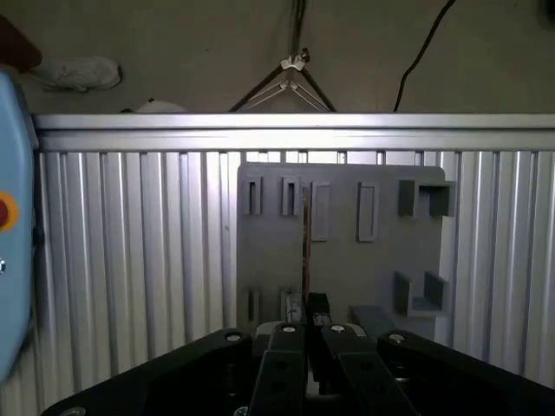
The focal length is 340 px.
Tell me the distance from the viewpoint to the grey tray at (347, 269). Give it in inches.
13.6 in
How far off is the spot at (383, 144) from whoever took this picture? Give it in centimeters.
34.4 cm
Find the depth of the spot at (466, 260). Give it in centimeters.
35.6 cm
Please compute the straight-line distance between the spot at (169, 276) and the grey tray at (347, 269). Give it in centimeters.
18.1 cm
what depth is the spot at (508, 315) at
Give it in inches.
14.2 in
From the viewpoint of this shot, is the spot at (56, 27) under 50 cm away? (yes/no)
no
